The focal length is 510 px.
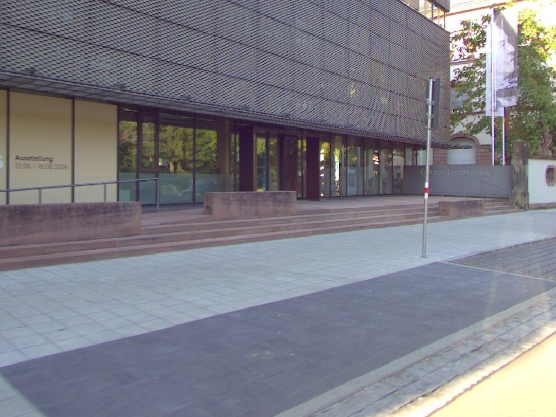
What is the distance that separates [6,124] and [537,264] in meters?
10.6

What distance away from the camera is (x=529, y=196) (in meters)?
24.1

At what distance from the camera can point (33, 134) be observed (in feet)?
36.0

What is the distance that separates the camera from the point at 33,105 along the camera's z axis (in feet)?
35.9

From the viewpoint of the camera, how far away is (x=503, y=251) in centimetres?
1068

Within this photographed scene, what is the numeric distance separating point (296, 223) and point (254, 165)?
5.32 m

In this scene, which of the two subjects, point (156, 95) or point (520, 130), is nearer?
point (156, 95)

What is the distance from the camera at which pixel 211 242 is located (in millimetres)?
10331

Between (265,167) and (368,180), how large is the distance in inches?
456

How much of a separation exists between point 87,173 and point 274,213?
15.9 ft

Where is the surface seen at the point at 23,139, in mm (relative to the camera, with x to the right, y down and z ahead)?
(-5669, -1476, 10778)

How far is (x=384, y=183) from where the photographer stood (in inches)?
1180

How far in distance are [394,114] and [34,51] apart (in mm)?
17926

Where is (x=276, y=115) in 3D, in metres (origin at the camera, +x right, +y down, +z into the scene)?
(-0.05, -2.71, 15.52)

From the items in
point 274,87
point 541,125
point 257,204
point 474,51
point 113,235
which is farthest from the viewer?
point 474,51

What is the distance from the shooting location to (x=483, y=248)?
10.9 m

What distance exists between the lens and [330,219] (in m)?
13.9

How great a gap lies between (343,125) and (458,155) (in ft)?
93.0

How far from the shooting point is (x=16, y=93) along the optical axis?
10.6 metres

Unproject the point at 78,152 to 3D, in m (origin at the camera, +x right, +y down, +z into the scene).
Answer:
(-4.85, -1.29, 11.93)

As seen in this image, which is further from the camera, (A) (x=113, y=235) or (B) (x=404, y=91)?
(B) (x=404, y=91)

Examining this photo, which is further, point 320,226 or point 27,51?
point 320,226

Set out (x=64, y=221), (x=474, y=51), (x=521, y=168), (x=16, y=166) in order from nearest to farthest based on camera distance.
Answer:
(x=64, y=221) < (x=16, y=166) < (x=521, y=168) < (x=474, y=51)
